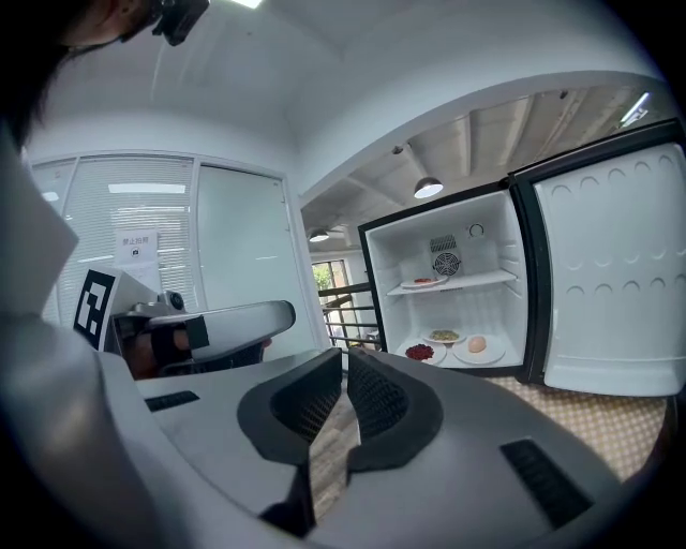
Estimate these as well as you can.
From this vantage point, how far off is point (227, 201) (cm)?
122.1
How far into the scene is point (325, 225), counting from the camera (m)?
4.840
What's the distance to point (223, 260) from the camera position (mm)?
1145
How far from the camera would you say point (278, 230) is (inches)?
62.4
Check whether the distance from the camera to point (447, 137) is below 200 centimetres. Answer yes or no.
No
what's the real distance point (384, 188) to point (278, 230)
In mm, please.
3762
